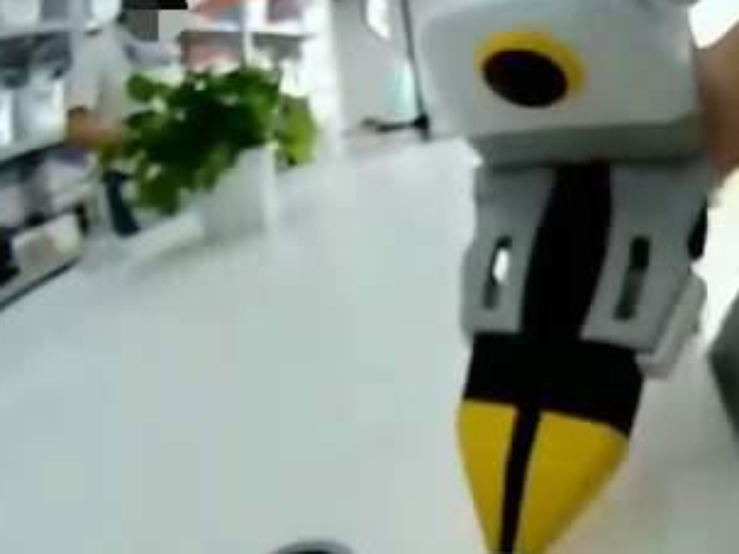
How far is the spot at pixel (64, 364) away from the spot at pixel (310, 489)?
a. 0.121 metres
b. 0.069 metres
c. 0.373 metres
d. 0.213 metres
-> c. 0.373 metres
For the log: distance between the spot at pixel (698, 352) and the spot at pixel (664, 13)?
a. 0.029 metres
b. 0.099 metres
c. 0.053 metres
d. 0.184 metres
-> d. 0.184 metres
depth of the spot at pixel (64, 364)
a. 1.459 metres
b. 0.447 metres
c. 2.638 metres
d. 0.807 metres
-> b. 0.447 metres
